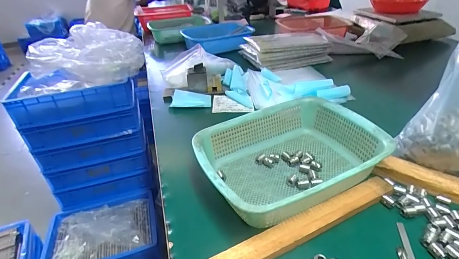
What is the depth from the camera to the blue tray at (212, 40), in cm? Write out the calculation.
Edge pixels: (184, 40), (255, 30)
Actual size across the line of sight ≈ 30.8 cm
Size in the image = √((255 - 184)² + (40 - 30)²) = 72 px
Focal length ≈ 280 px
Distance = focal length · actual size / size in the image = 280 · 30.8 / 72 = 119.8 cm
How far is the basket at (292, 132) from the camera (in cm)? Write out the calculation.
Edge pixels: (218, 191), (369, 119)
Actual size across the line of sight ≈ 29.1 cm
Size in the image = √((369 - 218)² + (191 - 119)²) = 167 px
Distance = focal length · actual size / size in the image = 280 · 29.1 / 167 = 48.8 cm
